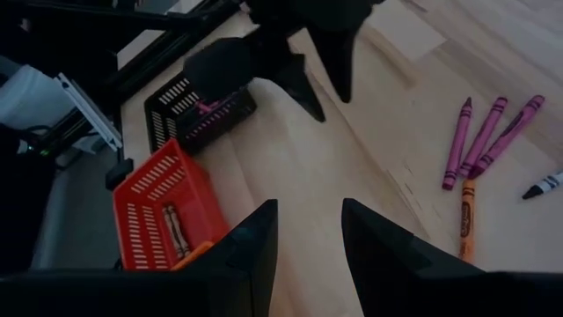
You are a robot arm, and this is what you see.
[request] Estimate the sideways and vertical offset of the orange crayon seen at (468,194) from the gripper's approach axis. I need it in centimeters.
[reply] To line the gripper up with the orange crayon seen at (468,194) in its own frame, it should move 14.3 centimeters to the right and 5.4 centimeters down.
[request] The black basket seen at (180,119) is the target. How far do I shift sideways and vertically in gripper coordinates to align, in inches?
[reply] In the gripper frame, pointing the fingers straight at the black basket seen at (180,119) calls for a shift of 6.7 inches to the left and 1.7 inches down.
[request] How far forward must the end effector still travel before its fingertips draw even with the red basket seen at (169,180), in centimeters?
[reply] Something like 25.5 centimeters.
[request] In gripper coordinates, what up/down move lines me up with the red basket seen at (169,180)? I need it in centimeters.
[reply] The up/down move of the end effector in its own frame that lines it up with the red basket seen at (169,180) is 10.6 centimeters down.
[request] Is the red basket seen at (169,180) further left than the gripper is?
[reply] yes
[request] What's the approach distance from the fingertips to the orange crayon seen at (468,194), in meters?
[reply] 0.116 meters or so.
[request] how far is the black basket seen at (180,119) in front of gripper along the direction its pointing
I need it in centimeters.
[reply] That'd be 34.4 centimeters.
